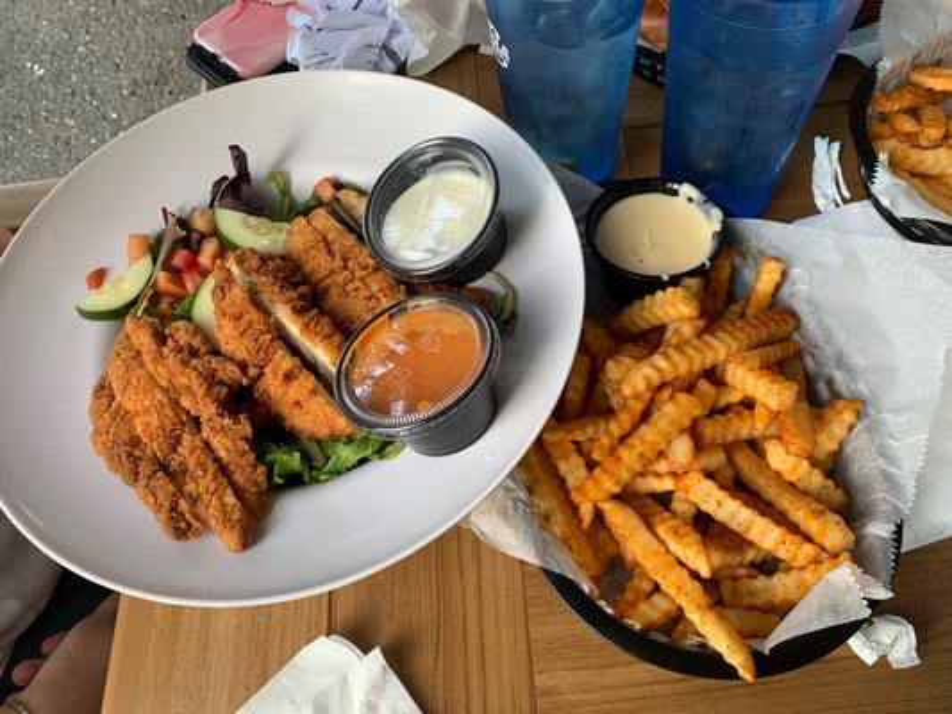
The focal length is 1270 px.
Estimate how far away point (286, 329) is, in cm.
61.4
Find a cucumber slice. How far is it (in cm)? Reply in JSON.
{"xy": [118, 293], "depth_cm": 65.3}
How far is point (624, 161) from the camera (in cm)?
68.7
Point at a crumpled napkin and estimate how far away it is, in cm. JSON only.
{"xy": [886, 641], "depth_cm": 50.7}
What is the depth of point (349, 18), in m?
0.74
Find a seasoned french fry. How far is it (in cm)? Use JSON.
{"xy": [676, 584], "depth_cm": 49.5}
